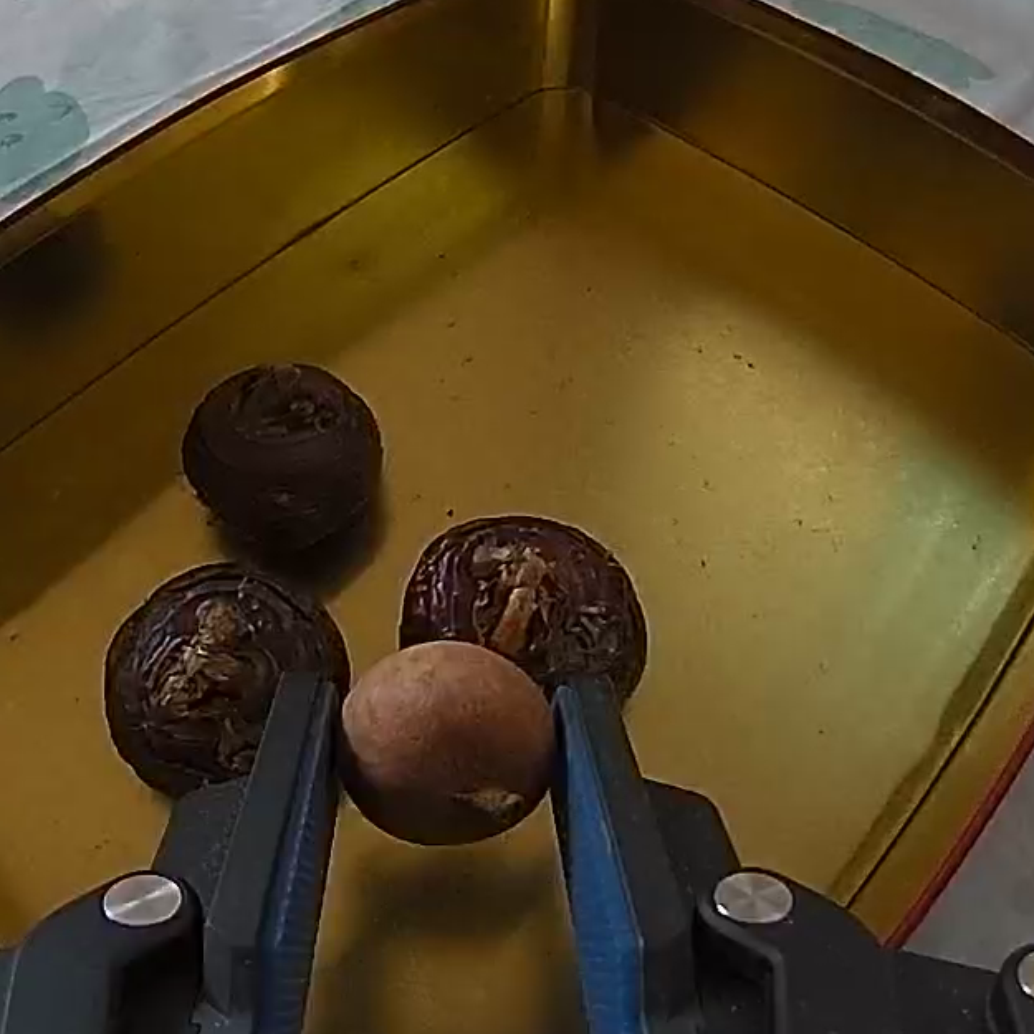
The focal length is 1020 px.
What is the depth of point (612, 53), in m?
0.244
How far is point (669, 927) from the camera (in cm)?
7.4
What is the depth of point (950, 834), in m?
0.104
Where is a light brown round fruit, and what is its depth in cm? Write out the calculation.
Position in the image: (449, 741)
Endpoints: (343, 744), (553, 744)
Size in pixels = 553 − 343 = 210 px
True size ≈ 2.3 cm
Distance from the camera = focal length × true size / size in pixels = 1020 × 2.3 / 210 = 11.2 cm
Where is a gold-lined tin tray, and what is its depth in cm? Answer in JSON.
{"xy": [780, 101], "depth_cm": 21.7}
